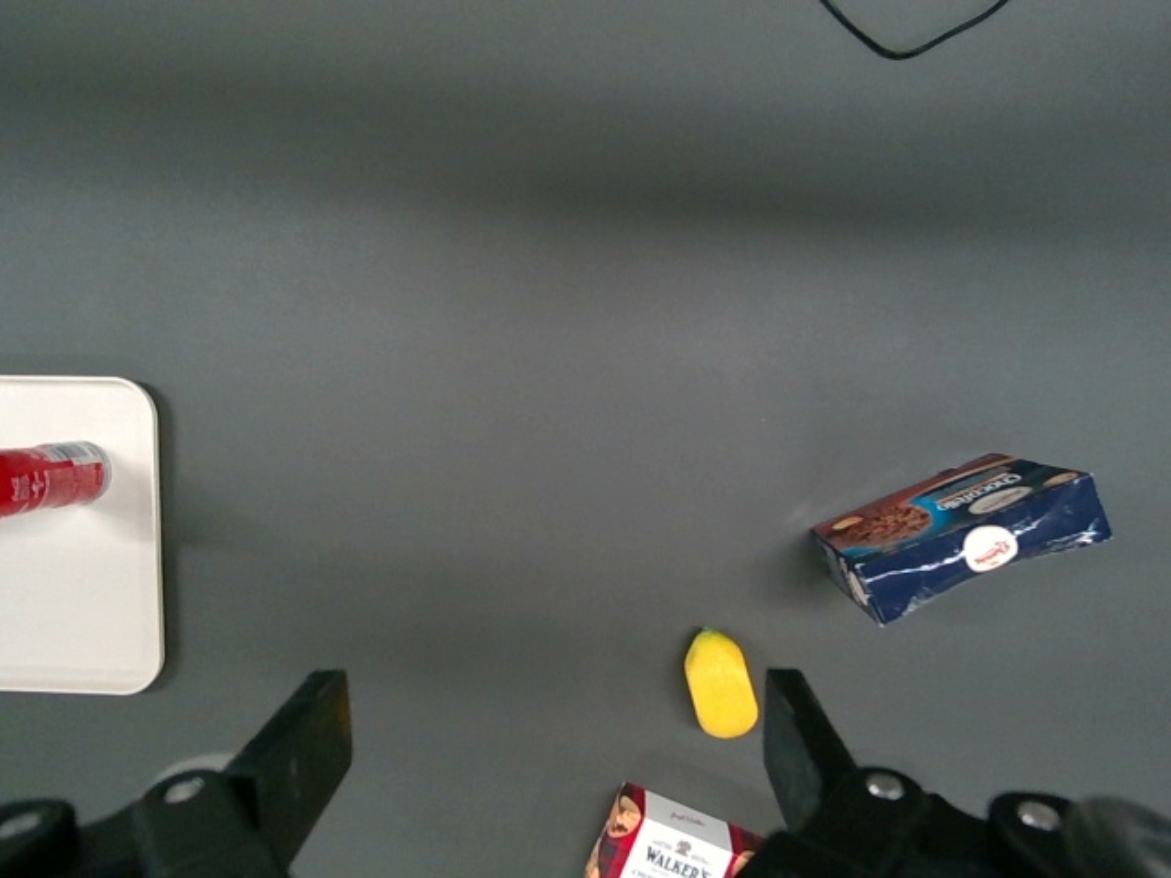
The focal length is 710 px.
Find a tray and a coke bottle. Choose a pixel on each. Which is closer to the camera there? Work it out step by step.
Tray: pixel (83, 606), depth ≈ 59.1 cm
Coke bottle: pixel (53, 476), depth ≈ 51.7 cm
Depths: 51.7 < 59.1
Answer: coke bottle
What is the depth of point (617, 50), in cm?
54.1
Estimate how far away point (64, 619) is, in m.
0.593
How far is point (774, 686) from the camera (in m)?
0.130
